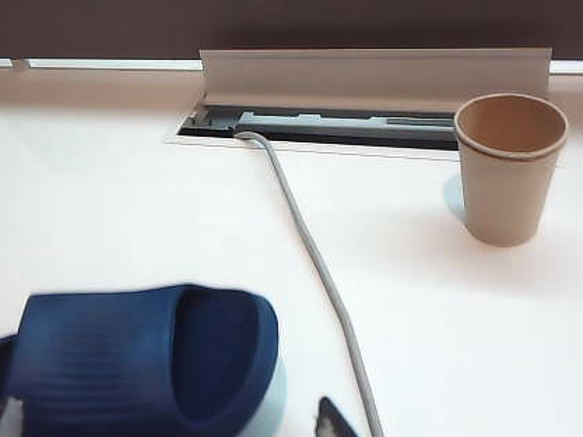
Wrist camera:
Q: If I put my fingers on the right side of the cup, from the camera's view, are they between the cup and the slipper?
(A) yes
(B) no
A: B
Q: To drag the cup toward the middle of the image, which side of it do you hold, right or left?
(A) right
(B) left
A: B
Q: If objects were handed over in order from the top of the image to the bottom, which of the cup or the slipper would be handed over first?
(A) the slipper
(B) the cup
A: B
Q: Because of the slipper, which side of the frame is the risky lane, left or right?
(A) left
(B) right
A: A
